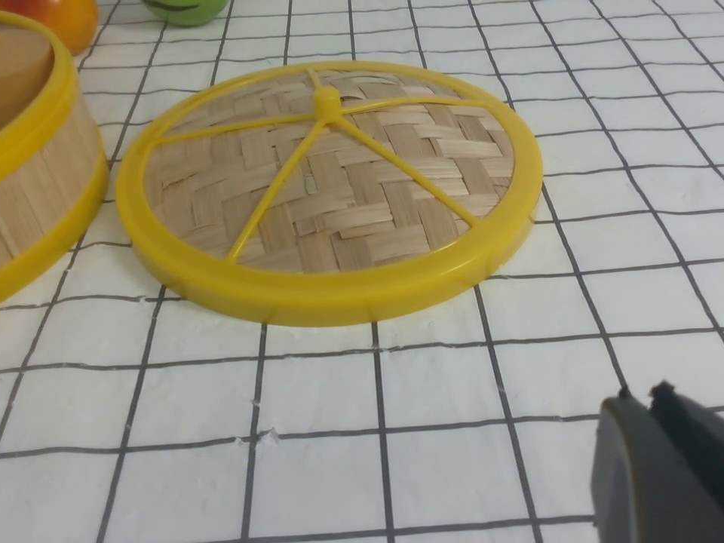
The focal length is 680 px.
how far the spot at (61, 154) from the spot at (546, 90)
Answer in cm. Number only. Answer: 29.2
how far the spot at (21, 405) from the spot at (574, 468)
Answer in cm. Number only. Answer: 22.2
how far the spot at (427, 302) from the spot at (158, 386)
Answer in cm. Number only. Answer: 12.2
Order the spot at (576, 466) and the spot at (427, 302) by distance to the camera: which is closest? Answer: spot at (576, 466)
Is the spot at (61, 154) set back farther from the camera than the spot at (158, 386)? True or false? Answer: True
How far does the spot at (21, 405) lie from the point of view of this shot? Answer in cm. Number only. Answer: 28.5
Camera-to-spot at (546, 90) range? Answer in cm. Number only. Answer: 44.3
